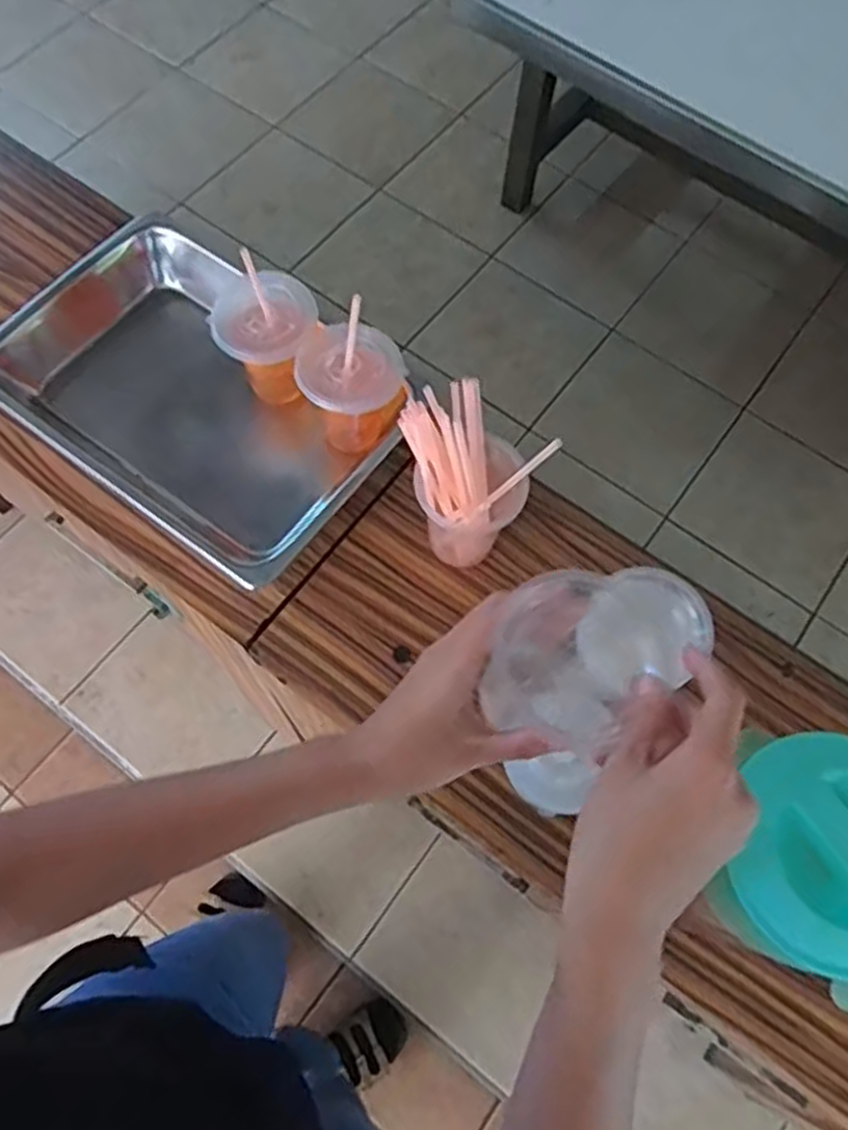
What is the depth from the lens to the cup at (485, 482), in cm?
64.5
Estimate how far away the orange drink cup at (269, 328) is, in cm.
74.2
